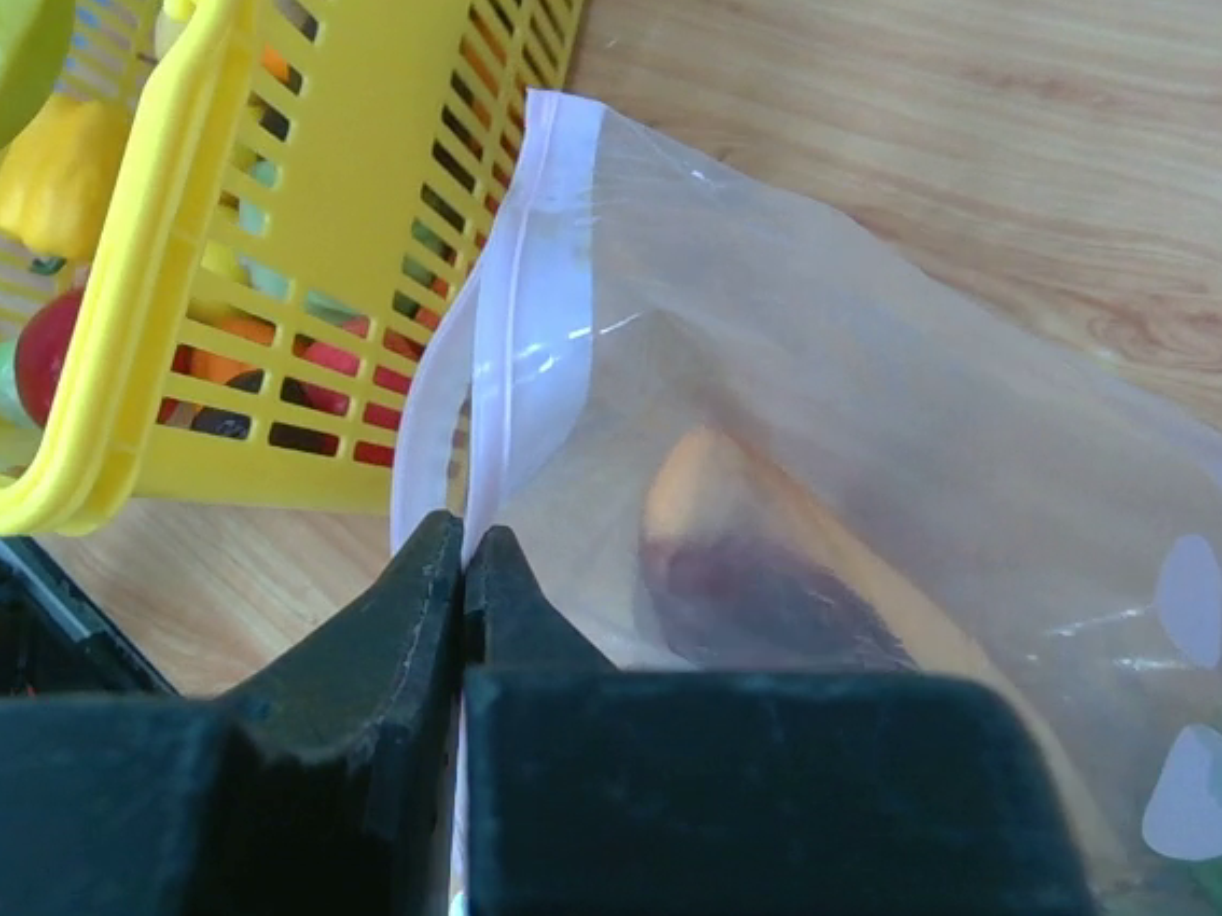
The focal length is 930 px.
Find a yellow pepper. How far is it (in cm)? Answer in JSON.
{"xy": [54, 179], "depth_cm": 44.8}
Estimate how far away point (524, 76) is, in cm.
41.5
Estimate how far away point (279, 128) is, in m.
0.28
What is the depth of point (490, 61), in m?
0.38
